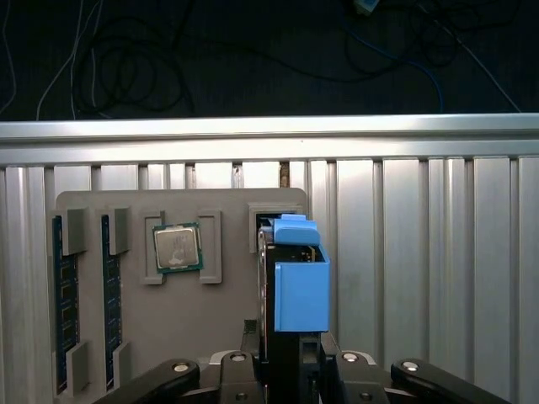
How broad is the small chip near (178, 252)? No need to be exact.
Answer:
Probably around 3 cm.
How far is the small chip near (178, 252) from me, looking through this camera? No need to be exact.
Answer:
I'd estimate 26 cm.
